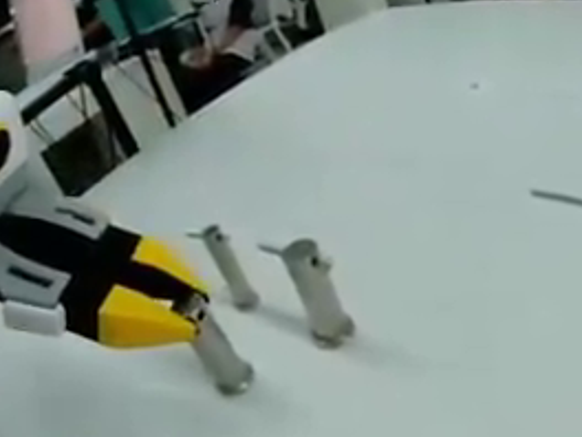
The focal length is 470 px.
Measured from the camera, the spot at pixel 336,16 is 3381 millimetres away.
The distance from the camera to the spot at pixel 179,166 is 607 millimetres.
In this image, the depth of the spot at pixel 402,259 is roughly 310 millimetres.
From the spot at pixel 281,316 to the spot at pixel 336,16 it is 3500 millimetres.
